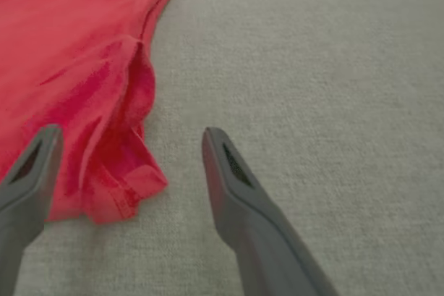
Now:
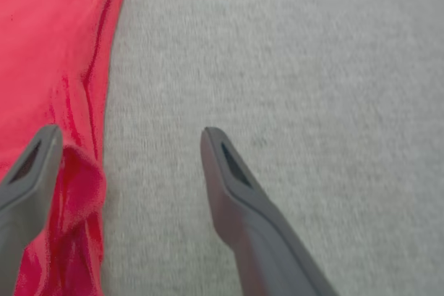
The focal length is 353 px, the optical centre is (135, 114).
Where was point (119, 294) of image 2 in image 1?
out of view
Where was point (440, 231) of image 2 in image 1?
out of view
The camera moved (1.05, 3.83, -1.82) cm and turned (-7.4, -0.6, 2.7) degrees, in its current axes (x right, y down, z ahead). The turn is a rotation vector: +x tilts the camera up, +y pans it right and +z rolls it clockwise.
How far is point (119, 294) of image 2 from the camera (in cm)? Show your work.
In image 1: out of view, so can't triangulate
Depth by eye: about 12.6 cm
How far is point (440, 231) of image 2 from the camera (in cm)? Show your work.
In image 1: out of view, so can't triangulate
Depth by eye: about 12.5 cm
